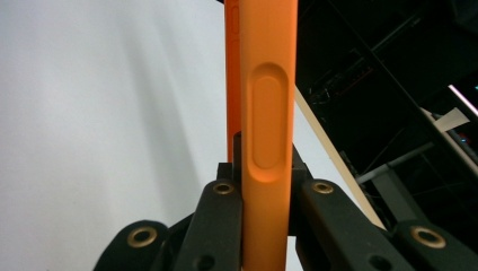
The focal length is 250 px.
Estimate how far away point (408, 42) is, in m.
1.68
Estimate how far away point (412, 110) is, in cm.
93.3
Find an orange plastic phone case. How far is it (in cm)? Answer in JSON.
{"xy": [267, 18], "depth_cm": 5.5}
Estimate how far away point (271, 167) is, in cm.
6.4
